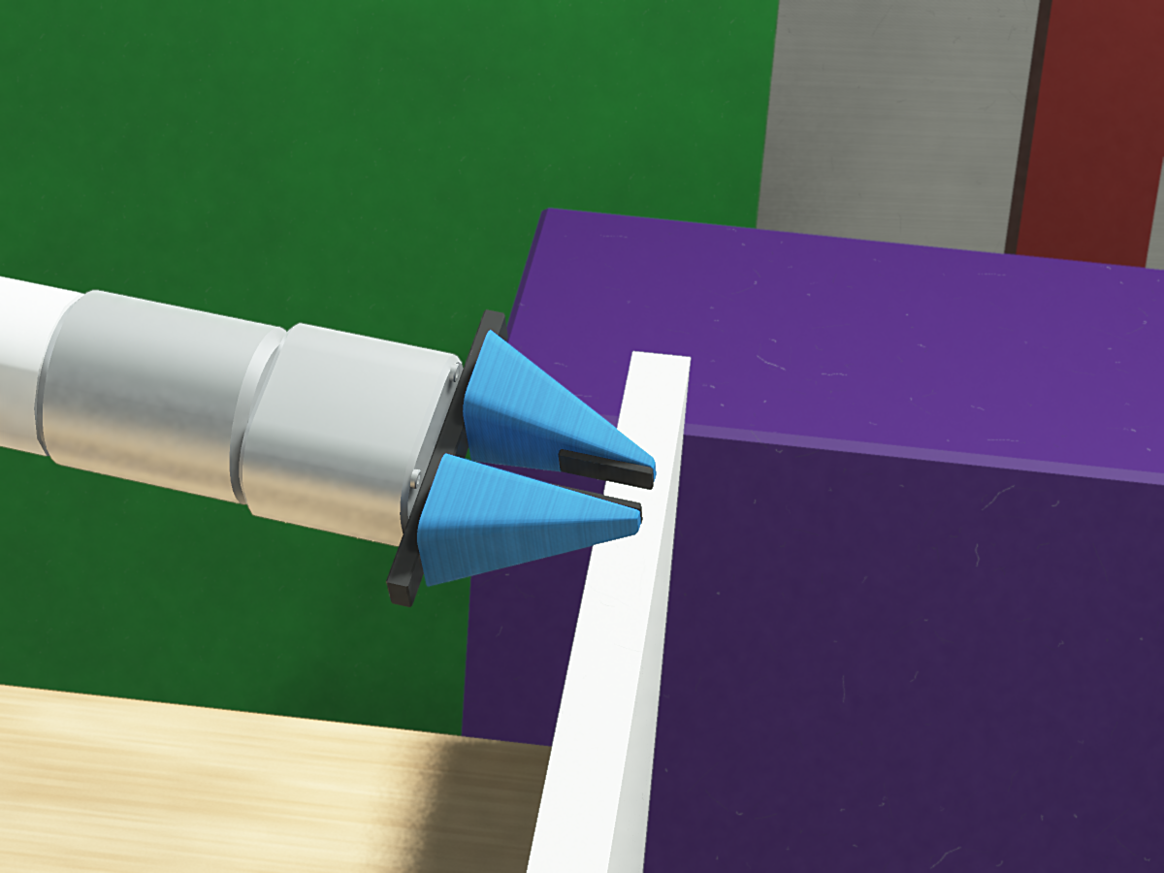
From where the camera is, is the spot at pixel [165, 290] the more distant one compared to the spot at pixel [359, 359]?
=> yes
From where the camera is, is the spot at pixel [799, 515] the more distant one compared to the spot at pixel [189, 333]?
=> yes
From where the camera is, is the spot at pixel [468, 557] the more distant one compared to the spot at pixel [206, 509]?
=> no
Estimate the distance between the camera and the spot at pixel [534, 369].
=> 79.2cm or so.
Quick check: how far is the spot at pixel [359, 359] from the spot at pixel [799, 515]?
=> Somewhere around 65.4cm.
